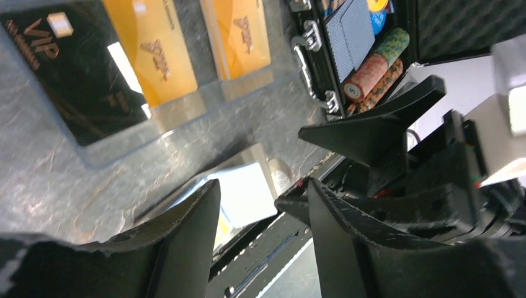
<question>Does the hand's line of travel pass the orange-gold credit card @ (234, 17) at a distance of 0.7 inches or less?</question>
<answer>no</answer>
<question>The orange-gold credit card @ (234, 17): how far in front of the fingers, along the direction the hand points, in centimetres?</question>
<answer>Around 16.4 centimetres to go.</answer>
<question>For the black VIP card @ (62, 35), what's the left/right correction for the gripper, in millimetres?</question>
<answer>For the black VIP card @ (62, 35): 120 millimetres left.</answer>
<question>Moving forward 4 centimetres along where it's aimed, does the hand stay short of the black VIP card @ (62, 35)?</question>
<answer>yes</answer>
